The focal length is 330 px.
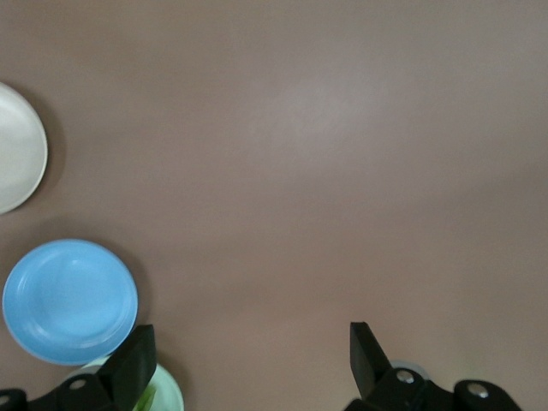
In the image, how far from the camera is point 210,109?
0.522 metres

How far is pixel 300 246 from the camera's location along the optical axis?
56.0 cm

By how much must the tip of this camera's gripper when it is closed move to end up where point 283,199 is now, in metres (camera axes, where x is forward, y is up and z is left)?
(0.385, 0.071, -0.024)

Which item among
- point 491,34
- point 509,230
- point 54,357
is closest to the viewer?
point 54,357

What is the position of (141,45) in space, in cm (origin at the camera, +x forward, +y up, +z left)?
(50.2, 24.6, 20.5)

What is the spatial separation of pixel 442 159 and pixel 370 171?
0.429 feet

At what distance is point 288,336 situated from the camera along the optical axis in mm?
574

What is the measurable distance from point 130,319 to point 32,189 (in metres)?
0.247

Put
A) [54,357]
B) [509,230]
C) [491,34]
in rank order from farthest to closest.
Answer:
[509,230] → [491,34] → [54,357]

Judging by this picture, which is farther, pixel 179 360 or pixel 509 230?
pixel 509 230

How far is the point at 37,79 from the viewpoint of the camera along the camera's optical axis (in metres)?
0.492

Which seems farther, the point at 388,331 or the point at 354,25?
the point at 388,331

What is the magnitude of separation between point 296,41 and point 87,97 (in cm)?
33.5

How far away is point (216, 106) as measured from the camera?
522 mm

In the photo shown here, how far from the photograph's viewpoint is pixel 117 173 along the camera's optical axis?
0.518m

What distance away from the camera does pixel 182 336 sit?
0.555 metres

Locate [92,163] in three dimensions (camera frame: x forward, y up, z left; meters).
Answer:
(0.512, 0.067, 0.286)

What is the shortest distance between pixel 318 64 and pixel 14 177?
0.499 m

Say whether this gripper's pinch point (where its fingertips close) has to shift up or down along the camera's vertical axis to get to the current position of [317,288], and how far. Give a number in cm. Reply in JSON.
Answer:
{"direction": "down", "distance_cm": 8.2}

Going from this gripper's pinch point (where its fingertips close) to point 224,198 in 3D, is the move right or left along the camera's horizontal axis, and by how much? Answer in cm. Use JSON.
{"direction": "left", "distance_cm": 7.2}

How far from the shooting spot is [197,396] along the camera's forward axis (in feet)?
1.862

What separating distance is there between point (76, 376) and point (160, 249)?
44.9cm

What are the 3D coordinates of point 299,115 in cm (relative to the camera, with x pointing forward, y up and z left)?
(53.7, 14.9, -3.8)

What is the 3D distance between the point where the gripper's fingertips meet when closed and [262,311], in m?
0.418

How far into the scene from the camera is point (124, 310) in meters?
0.528

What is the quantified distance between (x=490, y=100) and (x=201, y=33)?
1.628ft
